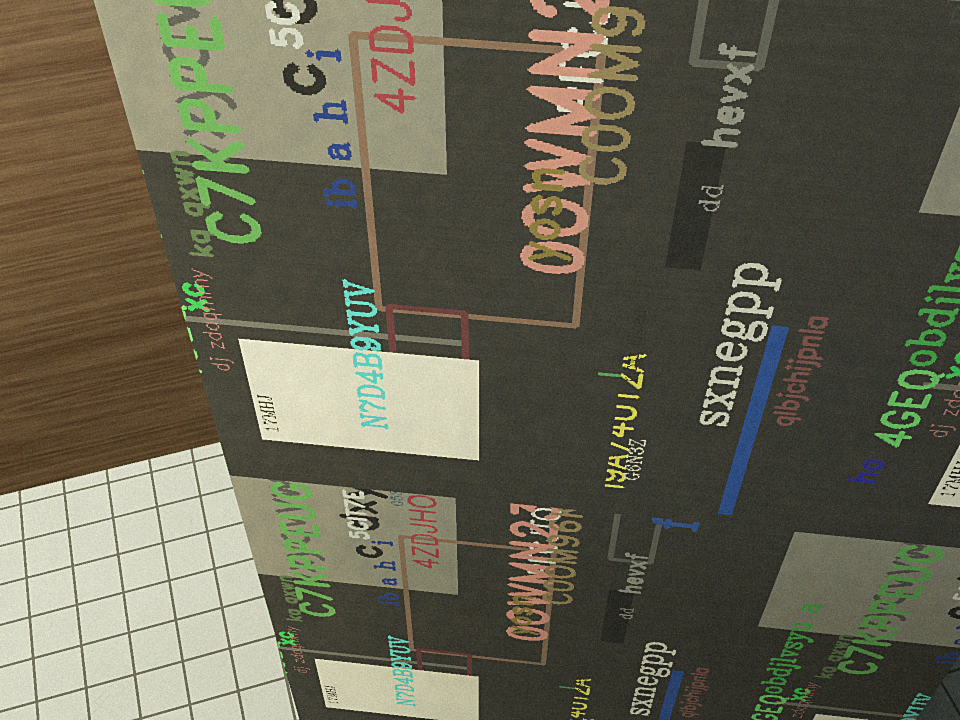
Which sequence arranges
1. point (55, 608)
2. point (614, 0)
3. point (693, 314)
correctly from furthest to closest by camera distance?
point (55, 608), point (693, 314), point (614, 0)

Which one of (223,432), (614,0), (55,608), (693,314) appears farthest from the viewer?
(55,608)

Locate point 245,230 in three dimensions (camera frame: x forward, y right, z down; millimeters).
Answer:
(238, -46, -26)

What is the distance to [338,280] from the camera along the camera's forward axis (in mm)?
247

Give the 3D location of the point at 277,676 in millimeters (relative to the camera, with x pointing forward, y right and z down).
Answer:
(442, -74, 116)

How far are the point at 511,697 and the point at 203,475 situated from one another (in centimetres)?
17.4

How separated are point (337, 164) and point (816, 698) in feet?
0.79

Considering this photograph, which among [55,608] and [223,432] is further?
[55,608]

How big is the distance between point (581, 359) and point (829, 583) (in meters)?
0.11

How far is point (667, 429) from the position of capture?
27.3 centimetres

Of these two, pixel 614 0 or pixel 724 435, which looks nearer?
pixel 614 0

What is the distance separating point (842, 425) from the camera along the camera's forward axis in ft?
0.87

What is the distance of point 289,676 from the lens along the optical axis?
1.318 ft

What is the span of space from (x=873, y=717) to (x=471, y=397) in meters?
0.19

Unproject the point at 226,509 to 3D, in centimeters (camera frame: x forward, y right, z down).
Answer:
(48.8, -10.3, 6.0)

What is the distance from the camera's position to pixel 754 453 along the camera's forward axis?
0.28m

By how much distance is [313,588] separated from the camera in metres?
0.35

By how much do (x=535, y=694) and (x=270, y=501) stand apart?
0.13m

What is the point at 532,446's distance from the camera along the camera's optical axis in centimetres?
28.4

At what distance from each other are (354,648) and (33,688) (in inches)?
5.51

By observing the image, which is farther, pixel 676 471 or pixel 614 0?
pixel 676 471

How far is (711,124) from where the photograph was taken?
205 mm

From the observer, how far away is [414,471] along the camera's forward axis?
11.72 inches
